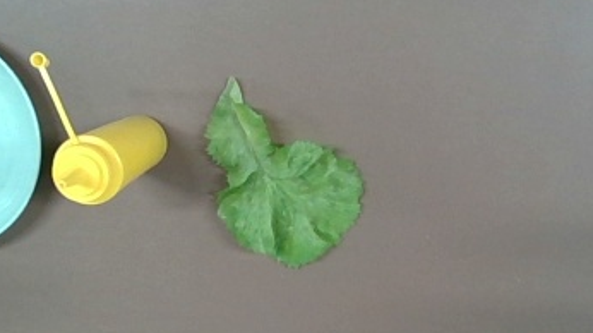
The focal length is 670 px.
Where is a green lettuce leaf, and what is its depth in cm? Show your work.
Location: (292, 199)
Edges: (208, 141), (341, 234)
Span in the image = sqrt((341 - 208)^2 + (234 - 141)^2) = 162 px
Physical span: about 14.1 cm
Depth = focal length * physical span / span in the image = 670 * 14.1 / 162 = 58.3 cm
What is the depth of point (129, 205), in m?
0.590
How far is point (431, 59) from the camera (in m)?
0.557
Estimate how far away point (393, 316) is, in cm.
60.6
